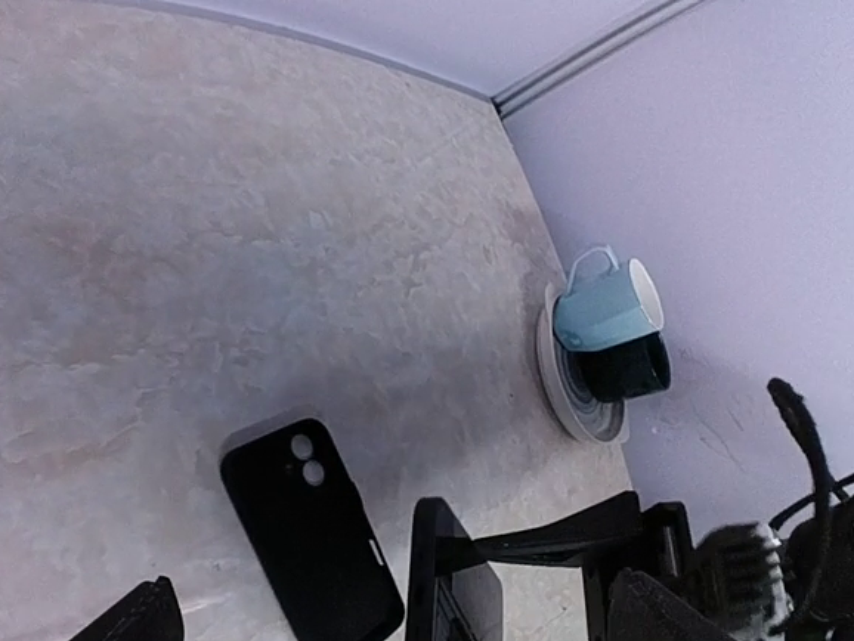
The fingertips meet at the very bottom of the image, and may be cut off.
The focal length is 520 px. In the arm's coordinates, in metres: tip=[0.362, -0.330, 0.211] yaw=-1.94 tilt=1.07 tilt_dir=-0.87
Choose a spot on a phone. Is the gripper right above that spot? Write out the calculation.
Phone: pixel (290, 488)
Spot straight below the gripper: (142, 579)
Offset right in the image: about 0.084 m
Offset up in the image: about 0.059 m
Image right, in the arm's axes = (cos(yaw), sin(yaw)) = (cos(-1.94), sin(-1.94)) = (-0.361, -0.933)
Image up, in the arm's axes = (-sin(yaw), cos(yaw)) = (0.933, -0.361)
Move = offset right * image right + offset up * image up = 0.084 * (-0.361, -0.933) + 0.059 * (0.933, -0.361) = (0.025, -0.100) m
Goal = tip + move = (0.362, -0.330) + (0.025, -0.100) = (0.387, -0.430) m
Distance to move = sqrt(0.025^2 + (-0.100)^2) = 0.103 m
Lined up (within 0.02 m)? 0.103 >= 0.02, so no
